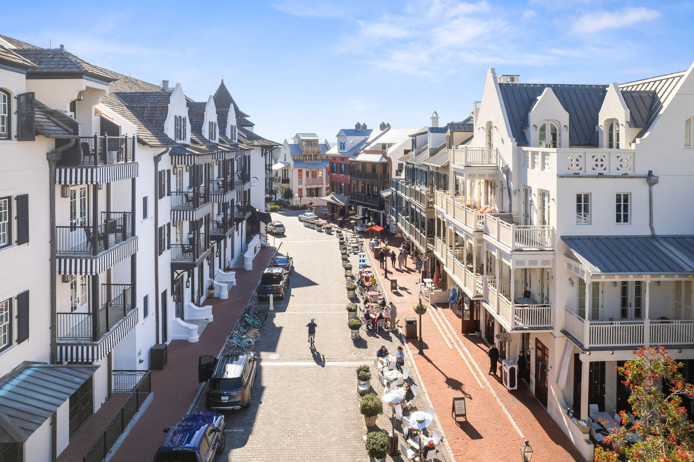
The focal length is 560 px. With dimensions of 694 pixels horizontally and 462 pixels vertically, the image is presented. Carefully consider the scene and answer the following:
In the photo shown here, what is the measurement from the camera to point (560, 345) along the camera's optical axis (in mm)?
20078

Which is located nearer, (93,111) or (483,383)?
(93,111)

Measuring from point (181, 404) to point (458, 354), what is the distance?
43.1ft

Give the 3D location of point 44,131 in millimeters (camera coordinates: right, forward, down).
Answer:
(-8140, 15133, -2680)

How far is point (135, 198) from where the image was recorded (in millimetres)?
22344

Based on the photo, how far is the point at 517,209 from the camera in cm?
2392

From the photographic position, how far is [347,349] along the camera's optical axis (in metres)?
28.1

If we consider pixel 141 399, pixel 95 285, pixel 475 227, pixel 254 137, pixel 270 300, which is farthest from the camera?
pixel 254 137

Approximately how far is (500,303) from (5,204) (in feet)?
55.9

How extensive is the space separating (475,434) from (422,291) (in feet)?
60.8

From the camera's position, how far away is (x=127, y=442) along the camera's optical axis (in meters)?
18.1

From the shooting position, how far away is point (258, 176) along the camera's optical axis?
56.7m

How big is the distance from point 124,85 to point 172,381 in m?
17.2

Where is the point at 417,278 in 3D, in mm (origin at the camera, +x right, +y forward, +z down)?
(5522, 43688, 3730)

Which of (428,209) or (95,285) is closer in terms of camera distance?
(95,285)

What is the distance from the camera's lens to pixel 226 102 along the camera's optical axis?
6475 centimetres

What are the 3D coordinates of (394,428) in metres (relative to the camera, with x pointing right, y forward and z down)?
(1.72, 20.09, 7.06)

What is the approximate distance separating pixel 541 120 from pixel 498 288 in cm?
757

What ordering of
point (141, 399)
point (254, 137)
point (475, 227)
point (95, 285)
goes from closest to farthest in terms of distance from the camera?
point (95, 285) < point (141, 399) < point (475, 227) < point (254, 137)

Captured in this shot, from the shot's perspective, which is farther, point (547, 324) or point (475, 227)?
point (475, 227)

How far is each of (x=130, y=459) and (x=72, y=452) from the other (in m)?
1.79

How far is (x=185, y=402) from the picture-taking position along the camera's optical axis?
21219 millimetres

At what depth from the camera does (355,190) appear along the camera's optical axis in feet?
261
